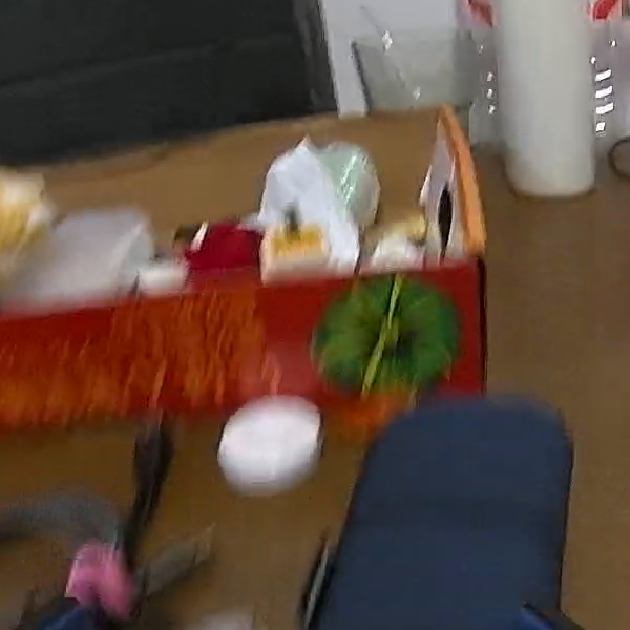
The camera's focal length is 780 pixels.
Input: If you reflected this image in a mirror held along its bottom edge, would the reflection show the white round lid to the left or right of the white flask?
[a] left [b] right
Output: a
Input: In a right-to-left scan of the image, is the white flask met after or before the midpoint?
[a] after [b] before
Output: b
